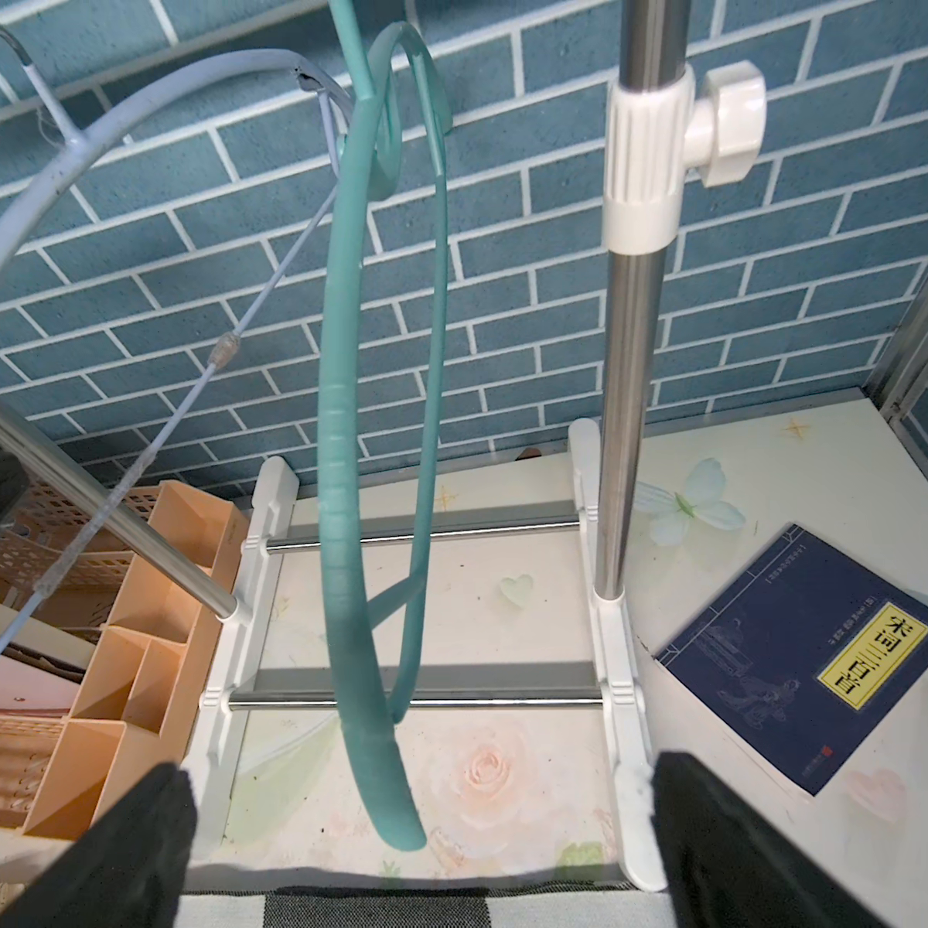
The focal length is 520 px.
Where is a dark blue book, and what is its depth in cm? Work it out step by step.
Position in the image: (811, 643)
Endpoints: (733, 729), (871, 571)
Size in the image = √((871 − 733)² + (729 − 571)²) = 210 px
Physical size ≈ 18.4 cm
Depth = focal length × physical size ÷ size in the image = 520 × 18.4 ÷ 210 = 45.6 cm
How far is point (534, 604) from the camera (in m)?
0.518
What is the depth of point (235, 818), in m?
0.473
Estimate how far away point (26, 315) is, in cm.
49.1
